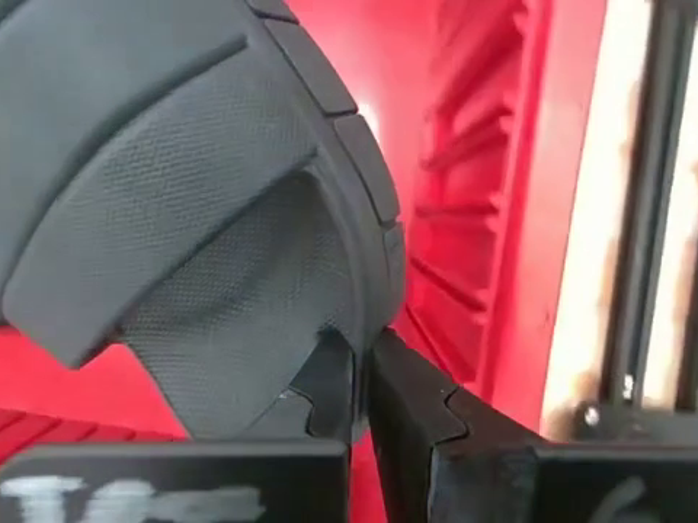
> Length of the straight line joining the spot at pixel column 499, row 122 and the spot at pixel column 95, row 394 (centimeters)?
36.3 centimeters
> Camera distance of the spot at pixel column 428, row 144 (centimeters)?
33.1 centimeters
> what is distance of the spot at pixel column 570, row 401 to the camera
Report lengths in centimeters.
35.9 centimeters
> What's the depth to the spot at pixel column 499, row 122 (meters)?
0.156 meters
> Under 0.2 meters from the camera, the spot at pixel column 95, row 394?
nope
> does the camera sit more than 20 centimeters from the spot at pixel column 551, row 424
yep
